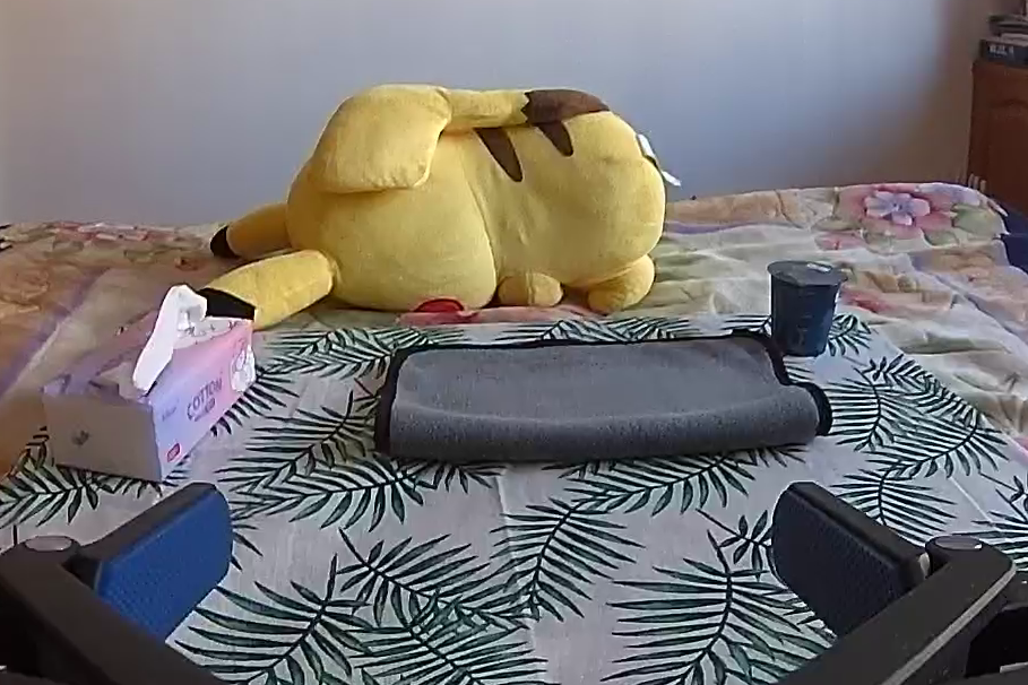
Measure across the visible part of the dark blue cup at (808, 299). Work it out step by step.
Physical span ≈ 7.8 cm
Edge pixels: (808, 261), (808, 355)
Span in pixels = 355 − 261 = 94 px
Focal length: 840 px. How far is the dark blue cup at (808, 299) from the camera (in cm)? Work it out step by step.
Depth = focal length × physical span ÷ span in pixels = 840 × 7.8 ÷ 94 = 69.7 cm
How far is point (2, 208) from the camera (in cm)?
179.3
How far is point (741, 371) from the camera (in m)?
0.611
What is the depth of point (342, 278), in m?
0.790
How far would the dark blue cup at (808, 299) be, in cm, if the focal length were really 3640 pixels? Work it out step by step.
Depth = focal length × physical span ÷ span in pixels = 3640 × 7.8 ÷ 94 = 302.0 cm
